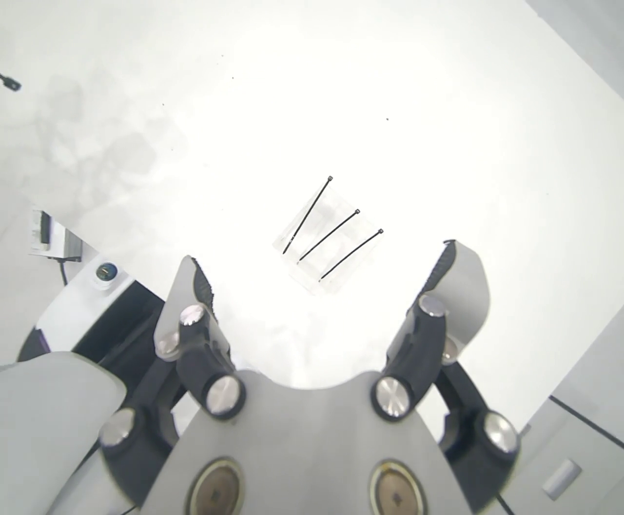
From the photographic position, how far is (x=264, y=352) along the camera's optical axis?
294mm

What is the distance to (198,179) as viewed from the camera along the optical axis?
0.273 metres

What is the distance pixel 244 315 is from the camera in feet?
0.947

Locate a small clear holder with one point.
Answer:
(332, 286)

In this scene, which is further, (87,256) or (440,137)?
(87,256)

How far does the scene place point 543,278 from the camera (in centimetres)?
30.6

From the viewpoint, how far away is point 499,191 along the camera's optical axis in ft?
0.958

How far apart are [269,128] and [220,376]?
282 millimetres

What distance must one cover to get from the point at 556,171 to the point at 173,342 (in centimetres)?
44.8

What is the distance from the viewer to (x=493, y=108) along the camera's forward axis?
279 millimetres

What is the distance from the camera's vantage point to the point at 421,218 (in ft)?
0.956

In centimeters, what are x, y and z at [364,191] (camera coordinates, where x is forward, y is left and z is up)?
(28.5, -6.4, 7.2)

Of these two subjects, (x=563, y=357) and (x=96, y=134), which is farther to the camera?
(x=563, y=357)

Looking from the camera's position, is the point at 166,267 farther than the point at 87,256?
No

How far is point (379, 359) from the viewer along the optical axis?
0.988 feet

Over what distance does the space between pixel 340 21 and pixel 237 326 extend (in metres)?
0.402

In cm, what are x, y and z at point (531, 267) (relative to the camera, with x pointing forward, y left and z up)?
(30.4, -29.7, -2.7)

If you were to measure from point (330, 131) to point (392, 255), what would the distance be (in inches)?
7.02
